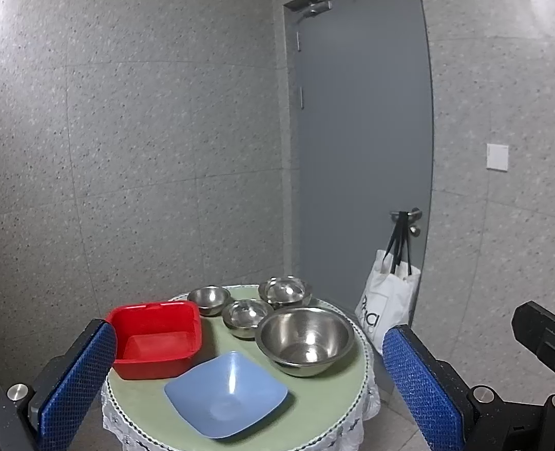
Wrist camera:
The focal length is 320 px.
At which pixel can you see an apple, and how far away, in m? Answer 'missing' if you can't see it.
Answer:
missing
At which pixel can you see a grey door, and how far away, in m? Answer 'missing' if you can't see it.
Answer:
[360, 162], 1.79 m
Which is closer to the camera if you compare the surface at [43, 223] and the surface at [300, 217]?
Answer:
surface at [43, 223]
